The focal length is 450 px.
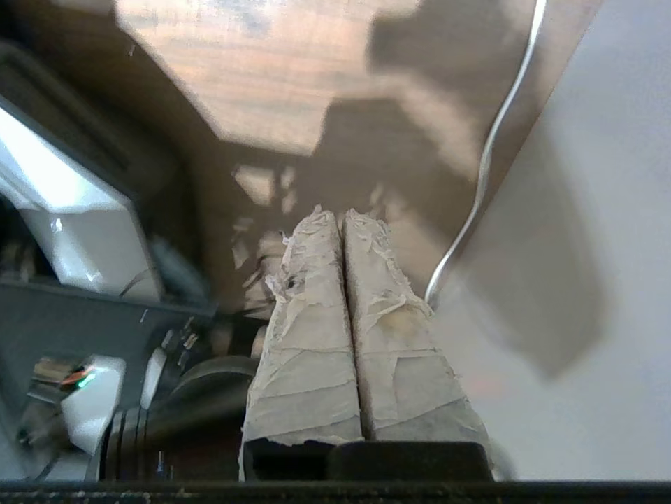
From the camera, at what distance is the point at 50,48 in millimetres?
478

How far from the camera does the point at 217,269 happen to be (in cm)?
71.0

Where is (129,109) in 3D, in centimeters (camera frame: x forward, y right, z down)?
(52.6, -25.1, -17.3)

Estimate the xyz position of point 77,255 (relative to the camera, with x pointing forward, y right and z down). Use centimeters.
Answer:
(38.9, -23.5, 0.3)

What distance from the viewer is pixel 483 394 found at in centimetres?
57.8

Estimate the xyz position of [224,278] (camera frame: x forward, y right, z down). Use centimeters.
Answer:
(72.5, -18.5, 4.4)

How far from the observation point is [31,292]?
0.266 meters

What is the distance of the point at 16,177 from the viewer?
1.115 ft

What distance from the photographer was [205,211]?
63.1 centimetres

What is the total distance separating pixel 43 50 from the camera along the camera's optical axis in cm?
47.9

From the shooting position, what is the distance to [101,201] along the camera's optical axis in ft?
1.198

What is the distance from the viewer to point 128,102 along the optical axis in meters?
0.521
